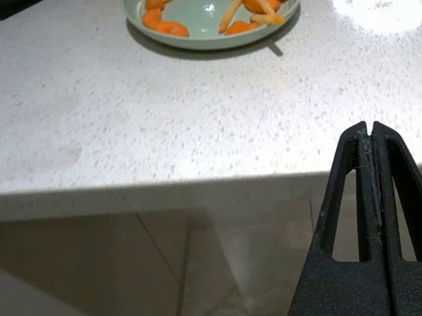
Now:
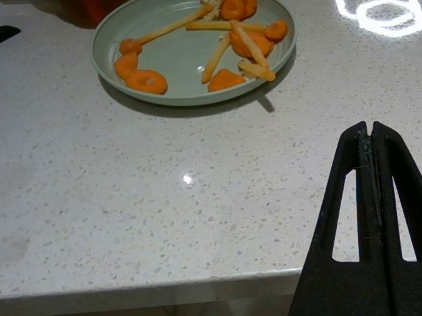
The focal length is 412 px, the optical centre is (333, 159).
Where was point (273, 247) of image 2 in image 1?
[285, 154]
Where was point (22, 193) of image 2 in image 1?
[70, 116]
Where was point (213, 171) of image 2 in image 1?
[232, 99]
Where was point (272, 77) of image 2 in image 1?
[280, 21]
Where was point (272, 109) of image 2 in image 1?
[280, 54]
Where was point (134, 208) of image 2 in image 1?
[167, 127]
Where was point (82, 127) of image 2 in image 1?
[117, 67]
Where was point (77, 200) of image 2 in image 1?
[118, 121]
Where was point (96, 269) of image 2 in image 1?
[138, 170]
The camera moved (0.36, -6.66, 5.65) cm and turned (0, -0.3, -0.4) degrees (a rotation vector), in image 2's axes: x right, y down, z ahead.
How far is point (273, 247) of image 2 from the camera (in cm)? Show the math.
Same point in image 1: (285, 154)
Lens distortion: small
With the camera's turn undone = (285, 154) rotated by (0, 0.3, 0.4) degrees = (287, 154)
Parallax in y = 154 − 247 = -93 px
Pixels from centre = 154 − 159 = -5 px
Depth = (focal length × move down − pixels from centre × move ahead) ÷ parallax = (412 × (-6.66) − (-5) × 5.65) ÷ (-93) = (-2743.92 − (-28.25)) ÷ (-93) = -2715.67 ÷ (-93) = 29.2 cm
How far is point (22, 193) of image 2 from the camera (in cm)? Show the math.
Same point in image 1: (70, 116)
Lens distortion: small
With the camera's turn undone = (70, 116) rotated by (0, 0.3, 0.4) degrees = (73, 114)
Parallax in y = 114 − 193 = -79 px
Pixels from centre = 114 − 159 = -45 px
Depth = (focal length × move down − pixels from centre × move ahead) ÷ parallax = (412 × (-6.66) − (-45) × 5.65) ÷ (-79) = (-2743.92 − (-254.25)) ÷ (-79) = -2489.67 ÷ (-79) = 31.5 cm
